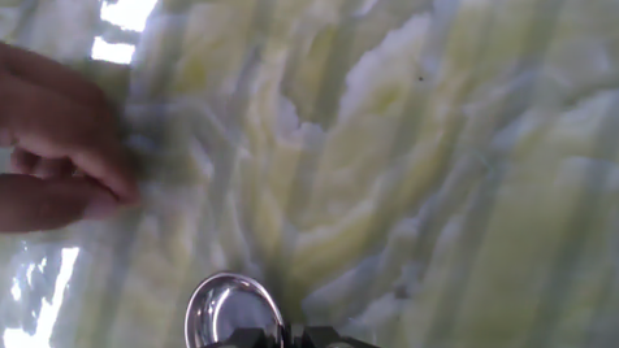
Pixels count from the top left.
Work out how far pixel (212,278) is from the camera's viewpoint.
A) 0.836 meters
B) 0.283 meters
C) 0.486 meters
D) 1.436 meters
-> B
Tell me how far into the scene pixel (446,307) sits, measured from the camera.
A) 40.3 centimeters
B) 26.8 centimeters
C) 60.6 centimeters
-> B
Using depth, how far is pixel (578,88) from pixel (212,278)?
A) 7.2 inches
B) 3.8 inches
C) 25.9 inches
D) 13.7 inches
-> A
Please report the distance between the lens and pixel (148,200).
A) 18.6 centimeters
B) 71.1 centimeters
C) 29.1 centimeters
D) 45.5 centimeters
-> C
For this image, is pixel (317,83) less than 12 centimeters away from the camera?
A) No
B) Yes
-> A
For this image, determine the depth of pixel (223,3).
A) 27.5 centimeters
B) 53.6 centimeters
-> A
